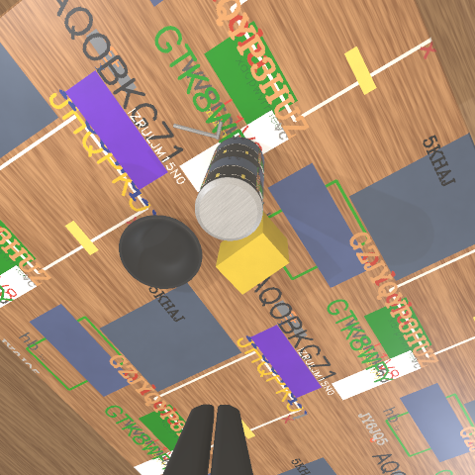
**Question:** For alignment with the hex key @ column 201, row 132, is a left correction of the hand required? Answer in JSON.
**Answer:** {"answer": true}

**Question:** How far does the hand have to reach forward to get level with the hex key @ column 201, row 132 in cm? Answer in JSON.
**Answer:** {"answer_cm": 36.8}

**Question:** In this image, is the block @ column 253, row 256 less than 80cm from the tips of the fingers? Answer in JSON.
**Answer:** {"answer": true}

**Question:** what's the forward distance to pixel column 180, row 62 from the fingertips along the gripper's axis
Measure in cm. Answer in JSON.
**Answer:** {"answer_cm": 36.9}

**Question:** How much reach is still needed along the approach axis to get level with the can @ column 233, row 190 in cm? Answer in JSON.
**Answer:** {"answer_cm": 23.8}

